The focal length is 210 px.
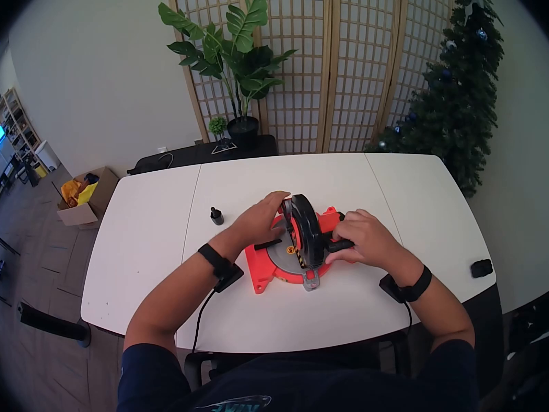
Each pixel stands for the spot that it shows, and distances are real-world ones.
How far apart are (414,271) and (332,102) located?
3.715 ft

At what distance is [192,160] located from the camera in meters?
1.173

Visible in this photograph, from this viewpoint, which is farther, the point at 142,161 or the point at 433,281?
the point at 142,161

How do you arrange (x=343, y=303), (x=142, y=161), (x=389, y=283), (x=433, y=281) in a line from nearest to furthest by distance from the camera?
(x=433, y=281) < (x=389, y=283) < (x=343, y=303) < (x=142, y=161)

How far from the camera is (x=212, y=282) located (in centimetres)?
34.2

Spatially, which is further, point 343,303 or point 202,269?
point 343,303

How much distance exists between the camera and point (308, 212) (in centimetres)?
34.6

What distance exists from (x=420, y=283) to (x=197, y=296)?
38.4cm

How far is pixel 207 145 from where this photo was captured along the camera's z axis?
4.337 ft

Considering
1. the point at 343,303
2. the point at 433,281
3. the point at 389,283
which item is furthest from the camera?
the point at 343,303

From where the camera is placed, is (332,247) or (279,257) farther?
(279,257)

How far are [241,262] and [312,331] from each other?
0.765 feet

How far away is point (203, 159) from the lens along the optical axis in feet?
3.840

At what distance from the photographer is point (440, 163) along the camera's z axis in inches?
26.72

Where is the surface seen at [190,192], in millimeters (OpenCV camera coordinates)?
(-272, -46, 642)

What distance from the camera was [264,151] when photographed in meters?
1.338

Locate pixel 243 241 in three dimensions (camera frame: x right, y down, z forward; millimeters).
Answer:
(-58, 65, 386)

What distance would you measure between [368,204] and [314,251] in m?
0.349

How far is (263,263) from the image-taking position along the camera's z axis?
457mm

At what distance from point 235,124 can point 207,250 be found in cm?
95.3

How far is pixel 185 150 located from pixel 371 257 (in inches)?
53.05

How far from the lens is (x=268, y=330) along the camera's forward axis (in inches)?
16.43

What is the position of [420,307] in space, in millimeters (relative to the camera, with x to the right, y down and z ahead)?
(262, 181, 278)
